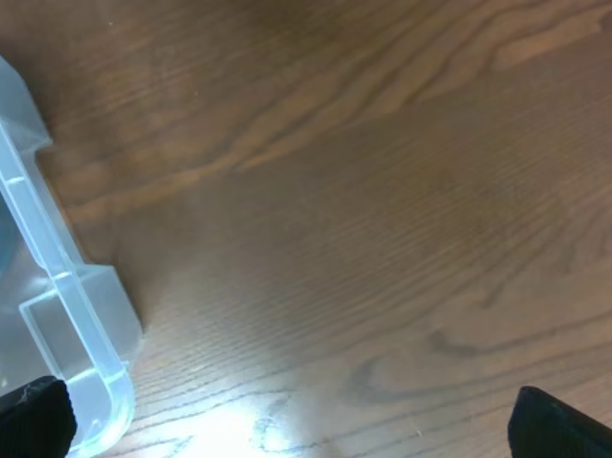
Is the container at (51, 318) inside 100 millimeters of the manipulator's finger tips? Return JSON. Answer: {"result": false}
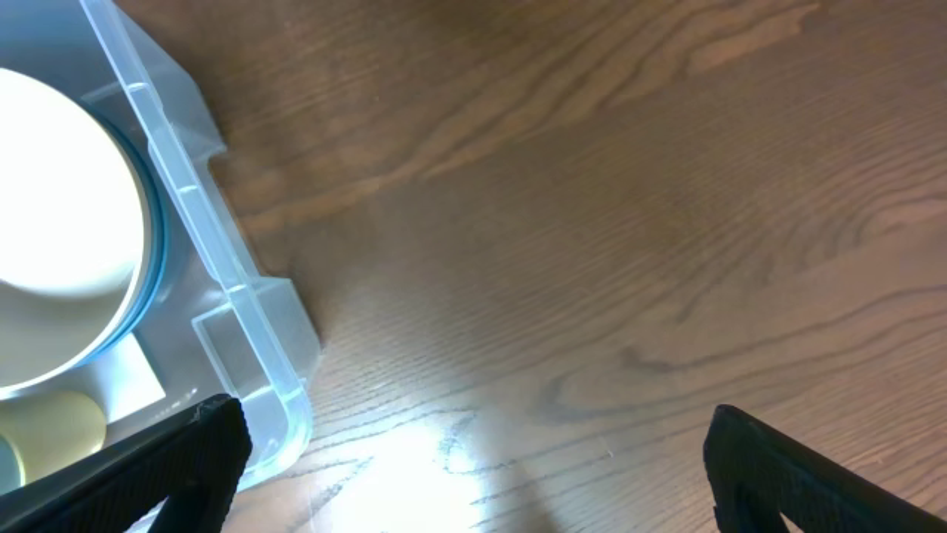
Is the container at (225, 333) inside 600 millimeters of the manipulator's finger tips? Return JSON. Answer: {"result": true}
